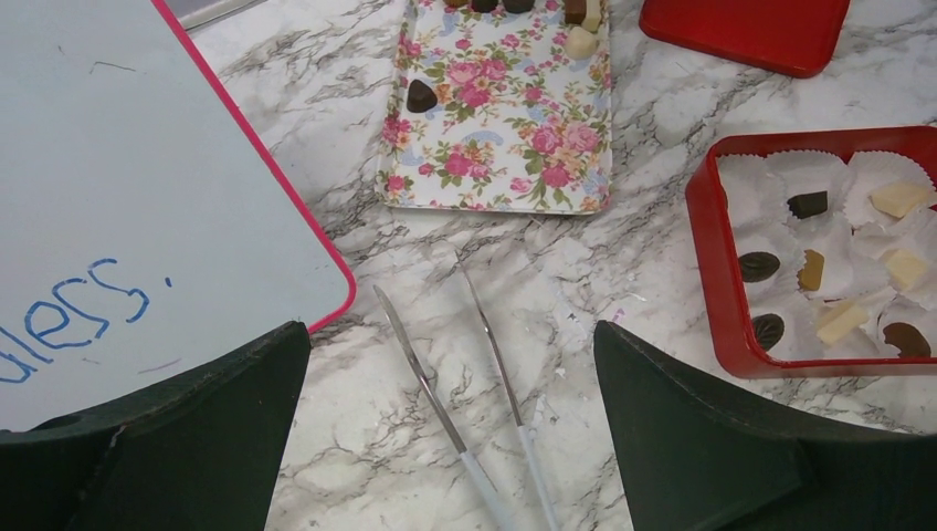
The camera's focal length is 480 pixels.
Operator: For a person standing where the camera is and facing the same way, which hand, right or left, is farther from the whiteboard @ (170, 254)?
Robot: right
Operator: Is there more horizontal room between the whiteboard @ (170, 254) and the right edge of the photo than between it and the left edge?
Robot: yes
